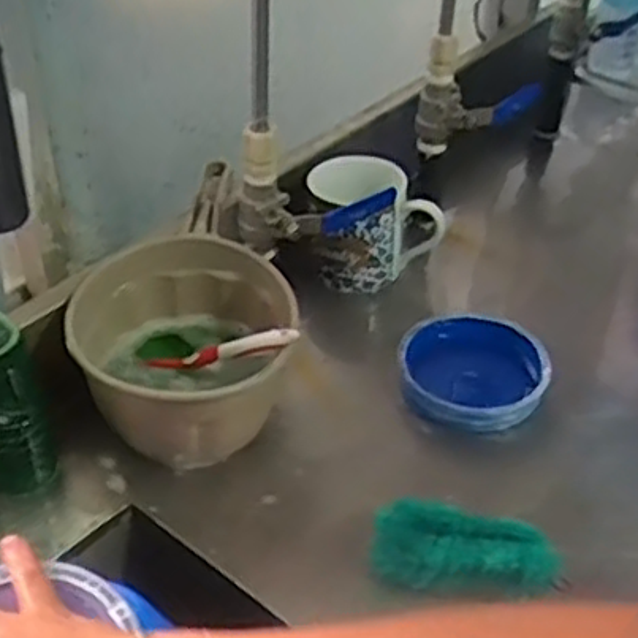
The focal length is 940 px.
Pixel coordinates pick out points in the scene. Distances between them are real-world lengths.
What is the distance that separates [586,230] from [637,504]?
0.419 meters

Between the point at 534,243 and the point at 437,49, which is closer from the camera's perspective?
the point at 437,49

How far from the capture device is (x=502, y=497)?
2.348 ft

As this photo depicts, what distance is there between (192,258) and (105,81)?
0.179 meters

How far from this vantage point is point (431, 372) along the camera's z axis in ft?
2.780

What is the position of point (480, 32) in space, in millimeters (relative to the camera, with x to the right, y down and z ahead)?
(206, -366, 1233)

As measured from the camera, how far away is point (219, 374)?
2.461ft

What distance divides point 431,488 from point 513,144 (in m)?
0.563

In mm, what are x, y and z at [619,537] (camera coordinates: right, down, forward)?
(222, 161, 691)

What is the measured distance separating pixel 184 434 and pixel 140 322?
0.146 m

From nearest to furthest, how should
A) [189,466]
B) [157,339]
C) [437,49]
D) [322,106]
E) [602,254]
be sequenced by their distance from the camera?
[189,466] < [157,339] < [437,49] < [602,254] < [322,106]

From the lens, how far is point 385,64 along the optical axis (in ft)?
4.491

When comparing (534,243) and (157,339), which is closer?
(157,339)

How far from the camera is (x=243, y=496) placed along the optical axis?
0.708 meters

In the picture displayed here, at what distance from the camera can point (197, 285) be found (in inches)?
30.91

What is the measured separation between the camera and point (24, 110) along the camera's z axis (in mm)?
700

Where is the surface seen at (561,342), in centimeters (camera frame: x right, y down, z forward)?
(29.0, 2.9, 113.6)

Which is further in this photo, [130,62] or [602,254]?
[602,254]

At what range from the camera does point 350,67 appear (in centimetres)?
144.9

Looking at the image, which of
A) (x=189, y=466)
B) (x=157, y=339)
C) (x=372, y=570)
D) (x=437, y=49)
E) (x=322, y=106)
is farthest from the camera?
(x=322, y=106)

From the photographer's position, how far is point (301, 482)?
0.713 meters

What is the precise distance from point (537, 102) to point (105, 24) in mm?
540

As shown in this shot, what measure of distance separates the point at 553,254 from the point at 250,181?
0.498 meters
